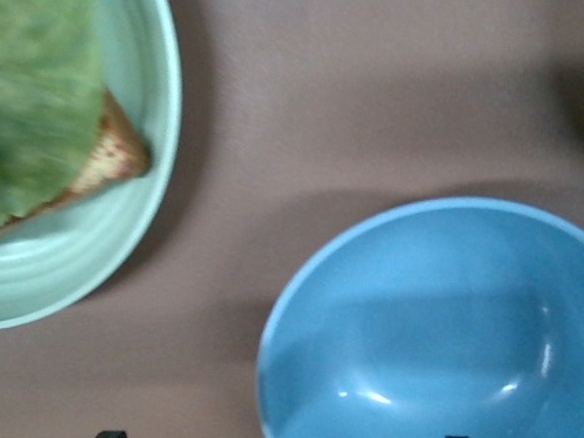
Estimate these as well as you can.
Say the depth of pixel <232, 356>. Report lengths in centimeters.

24.0

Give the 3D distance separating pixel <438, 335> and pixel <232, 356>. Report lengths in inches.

3.6

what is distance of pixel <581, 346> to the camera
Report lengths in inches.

7.8

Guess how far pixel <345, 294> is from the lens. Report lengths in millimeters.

217

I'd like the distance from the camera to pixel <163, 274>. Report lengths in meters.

0.235

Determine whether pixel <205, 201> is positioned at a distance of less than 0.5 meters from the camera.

yes

